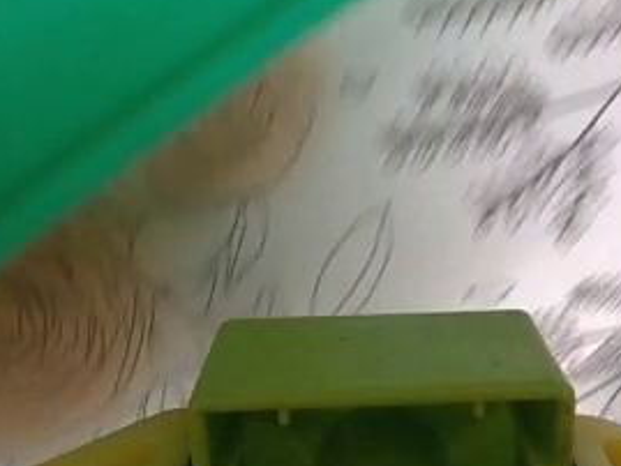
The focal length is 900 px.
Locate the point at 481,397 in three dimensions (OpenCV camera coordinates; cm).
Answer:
(1.4, 1.3, 7.5)

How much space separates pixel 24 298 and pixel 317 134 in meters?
0.05

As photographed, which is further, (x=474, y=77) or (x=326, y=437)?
(x=474, y=77)

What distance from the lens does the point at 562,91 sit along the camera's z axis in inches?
5.18

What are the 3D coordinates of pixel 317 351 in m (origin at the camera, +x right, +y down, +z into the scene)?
(0.001, 0.011, 0.085)

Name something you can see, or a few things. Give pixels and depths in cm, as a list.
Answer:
- light green lego (382, 421): 8.1 cm

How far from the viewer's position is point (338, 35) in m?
0.13

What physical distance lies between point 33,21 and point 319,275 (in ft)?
0.20

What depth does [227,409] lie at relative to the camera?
7.6cm

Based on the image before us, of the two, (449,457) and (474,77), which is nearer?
(449,457)

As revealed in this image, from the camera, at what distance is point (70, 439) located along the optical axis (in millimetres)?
136

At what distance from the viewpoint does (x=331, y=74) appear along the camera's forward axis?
130 millimetres

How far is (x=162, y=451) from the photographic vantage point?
86 millimetres

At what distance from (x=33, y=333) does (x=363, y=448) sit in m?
0.07

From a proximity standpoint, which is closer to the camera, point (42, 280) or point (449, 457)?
point (449, 457)

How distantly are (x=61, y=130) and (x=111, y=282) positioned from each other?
44 mm

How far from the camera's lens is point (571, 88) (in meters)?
0.13

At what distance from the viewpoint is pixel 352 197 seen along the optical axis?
0.13 m
